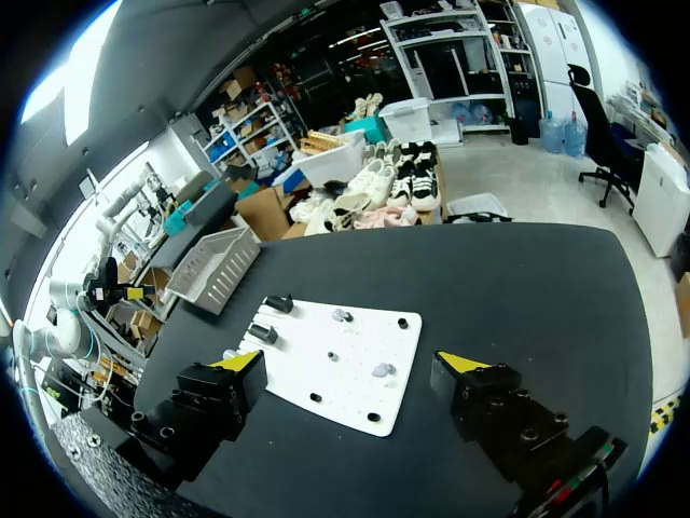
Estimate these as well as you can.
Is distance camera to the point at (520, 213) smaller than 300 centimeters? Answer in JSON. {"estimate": true}
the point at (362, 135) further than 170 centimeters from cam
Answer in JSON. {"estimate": false}
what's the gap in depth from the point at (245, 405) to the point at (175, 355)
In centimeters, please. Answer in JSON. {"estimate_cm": 38.4}
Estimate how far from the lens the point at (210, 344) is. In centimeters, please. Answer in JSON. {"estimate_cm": 42.2}
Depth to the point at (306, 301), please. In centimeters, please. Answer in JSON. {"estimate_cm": 37.5}
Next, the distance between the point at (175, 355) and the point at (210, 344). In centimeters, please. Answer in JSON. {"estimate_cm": 18.2}
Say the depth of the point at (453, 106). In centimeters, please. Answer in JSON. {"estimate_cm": 210.2}
